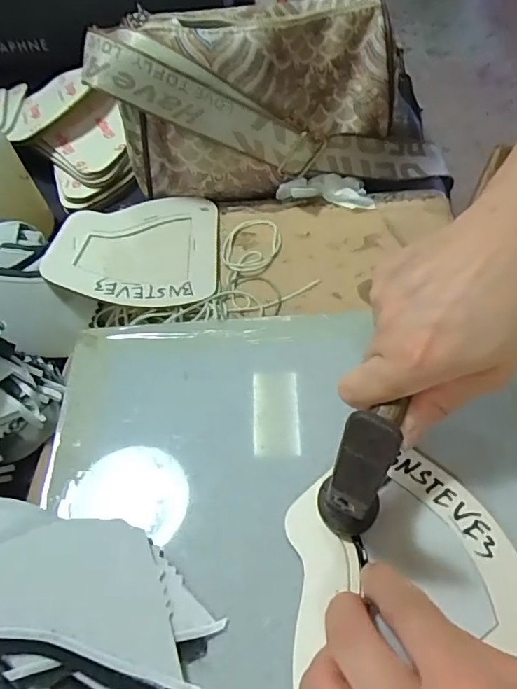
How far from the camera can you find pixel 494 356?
0.22 metres

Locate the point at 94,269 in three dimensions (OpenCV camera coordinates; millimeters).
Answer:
(-117, -54, 363)

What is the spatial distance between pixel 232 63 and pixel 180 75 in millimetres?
39

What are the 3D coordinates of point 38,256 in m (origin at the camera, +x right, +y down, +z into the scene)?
(-0.158, -0.063, 0.364)

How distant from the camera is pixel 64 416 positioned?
309 millimetres

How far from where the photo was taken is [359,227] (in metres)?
0.41

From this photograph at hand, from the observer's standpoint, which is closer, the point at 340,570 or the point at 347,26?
the point at 340,570

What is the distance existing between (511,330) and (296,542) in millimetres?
141

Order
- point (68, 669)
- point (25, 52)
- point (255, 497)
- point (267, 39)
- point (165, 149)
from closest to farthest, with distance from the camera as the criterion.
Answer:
point (68, 669), point (255, 497), point (267, 39), point (165, 149), point (25, 52)

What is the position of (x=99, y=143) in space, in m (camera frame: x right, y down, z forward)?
(-0.153, -0.194, 0.490)

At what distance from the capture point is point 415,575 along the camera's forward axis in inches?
9.28

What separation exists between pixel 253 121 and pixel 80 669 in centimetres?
36.1

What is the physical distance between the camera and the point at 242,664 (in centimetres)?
22.4

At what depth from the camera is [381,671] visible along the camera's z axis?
168 millimetres

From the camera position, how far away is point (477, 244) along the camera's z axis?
0.754 feet

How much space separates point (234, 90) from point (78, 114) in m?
0.20

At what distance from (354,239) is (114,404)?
225mm

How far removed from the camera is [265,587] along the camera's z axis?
0.789 ft

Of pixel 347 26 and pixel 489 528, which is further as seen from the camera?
pixel 347 26

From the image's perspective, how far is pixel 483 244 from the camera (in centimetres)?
22.9

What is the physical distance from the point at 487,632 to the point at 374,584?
54 mm

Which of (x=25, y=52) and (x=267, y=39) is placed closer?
(x=267, y=39)

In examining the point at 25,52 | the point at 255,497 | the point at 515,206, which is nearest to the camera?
the point at 515,206
